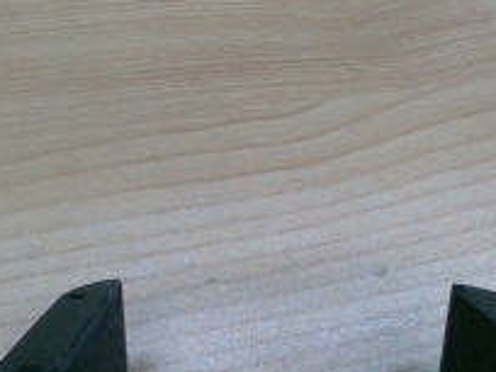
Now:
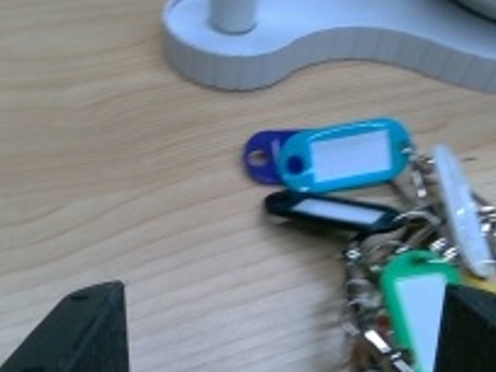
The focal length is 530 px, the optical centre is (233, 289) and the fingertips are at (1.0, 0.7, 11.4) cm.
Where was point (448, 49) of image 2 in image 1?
out of view
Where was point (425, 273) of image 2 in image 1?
out of view
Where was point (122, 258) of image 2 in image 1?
[402, 167]
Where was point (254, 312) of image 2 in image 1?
out of view
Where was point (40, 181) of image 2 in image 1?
[291, 73]
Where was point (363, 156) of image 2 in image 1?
out of view
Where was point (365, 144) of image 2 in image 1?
out of view
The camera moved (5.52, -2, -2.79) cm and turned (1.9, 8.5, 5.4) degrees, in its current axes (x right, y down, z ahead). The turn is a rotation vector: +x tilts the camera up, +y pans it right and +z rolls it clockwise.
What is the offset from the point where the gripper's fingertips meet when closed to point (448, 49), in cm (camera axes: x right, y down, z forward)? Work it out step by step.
Same point in image 1: out of view, so can't triangulate
Estimated depth ≈ 22.6 cm
Right of the camera = (x - centre x) · depth / focal length = (448 - 233) · 22.6 / 530 = 9.2 cm
Down from the camera = (y - centre y) · depth / focal length = (49 - 289) · 22.6 / 530 = -10.2 cm
From the fingertips = (right, down, depth) - fingertips = (9.2, -10.2, 22.6) - (1.0, 0.7, 11.4) = (8.2, -10.9, 11.2) cm
Between the fingers? no
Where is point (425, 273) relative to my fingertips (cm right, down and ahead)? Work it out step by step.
Same point in image 1: out of view, so can't triangulate
Estimated depth ≈ 14.5 cm
Right of the camera = (x - centre x) · depth / focal length = (425 - 233) · 14.5 / 530 = 5.3 cm
Down from the camera = (y - centre y) · depth / focal length = (273 - 289) · 14.5 / 530 = -0.4 cm
From the fingertips = (right, down, depth) - fingertips = (5.3, -0.4, 14.5) - (1.0, 0.7, 11.4) = (4.3, -1.1, 3.1) cm
Between the fingers? no
